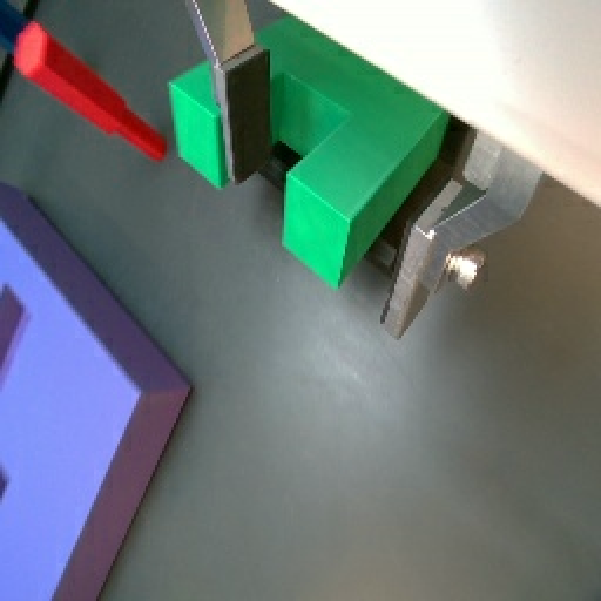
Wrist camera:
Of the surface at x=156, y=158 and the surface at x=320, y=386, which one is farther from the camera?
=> the surface at x=156, y=158
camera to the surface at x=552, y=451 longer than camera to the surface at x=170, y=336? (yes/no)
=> no
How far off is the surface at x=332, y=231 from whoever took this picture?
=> 14.3 cm
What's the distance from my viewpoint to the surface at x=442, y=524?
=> 20.1 cm
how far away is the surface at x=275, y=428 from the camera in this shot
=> 23.7 cm
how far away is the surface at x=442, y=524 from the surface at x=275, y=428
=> 10.5 cm
